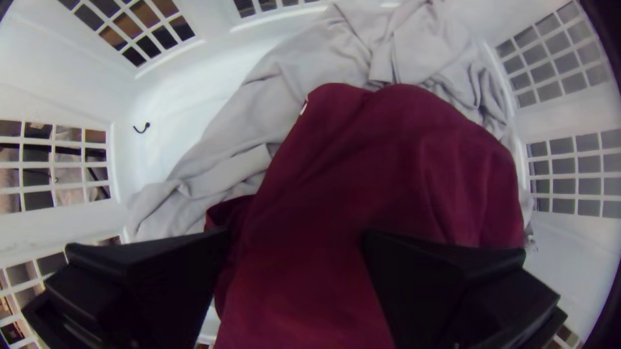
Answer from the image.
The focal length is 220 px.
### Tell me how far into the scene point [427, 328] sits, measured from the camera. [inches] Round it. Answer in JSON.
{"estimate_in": 2}

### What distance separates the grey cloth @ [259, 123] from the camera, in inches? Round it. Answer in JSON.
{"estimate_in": 7}

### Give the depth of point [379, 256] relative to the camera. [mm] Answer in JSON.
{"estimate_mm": 87}

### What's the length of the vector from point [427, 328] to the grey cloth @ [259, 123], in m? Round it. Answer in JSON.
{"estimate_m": 0.18}

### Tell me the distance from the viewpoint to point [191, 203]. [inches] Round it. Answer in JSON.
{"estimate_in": 7}

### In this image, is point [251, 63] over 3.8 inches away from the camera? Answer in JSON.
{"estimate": true}

